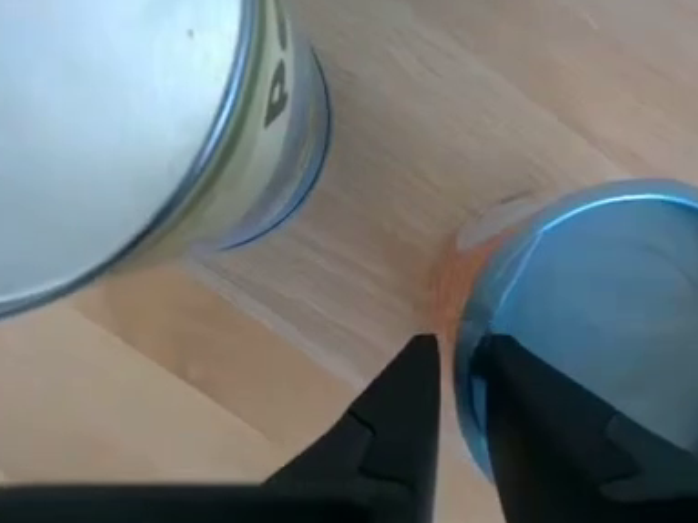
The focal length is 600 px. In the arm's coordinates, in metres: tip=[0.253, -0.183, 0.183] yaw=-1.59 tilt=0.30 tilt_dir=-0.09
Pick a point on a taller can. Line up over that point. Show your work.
Taller can: at (30, 106)
Where the gripper would land: (422, 283)
Gap right in the image ~ -0.051 m
Gap up in the image ~ 0.037 m
Image right, in the arm's axes = (cos(yaw), sin(yaw)) = (cos(-1.59), sin(-1.59)) = (-0.019, -1.000)
Image up, in the arm's axes = (-sin(yaw), cos(yaw)) = (1.000, -0.019)
Move = gap right * image right + gap up * image up = -0.051 * (-0.019, -1.000) + 0.037 * (1.000, -0.019) = (0.038, 0.050) m
New position = tip + move = (0.253, -0.183) + (0.038, 0.050) = (0.291, -0.133) m
Distance to move = sqrt(0.038**2 + 0.050**2) = 0.063 m
Lined up before moving (within 0.02 m)? 0.063 >= 0.02, so no
